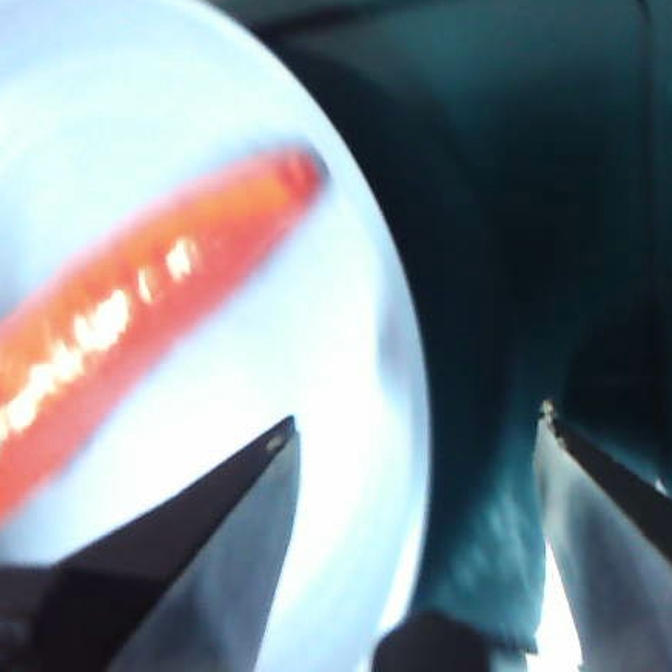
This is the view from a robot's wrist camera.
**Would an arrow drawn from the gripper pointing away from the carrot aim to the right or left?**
Right.

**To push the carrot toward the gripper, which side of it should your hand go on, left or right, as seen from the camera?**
Left.

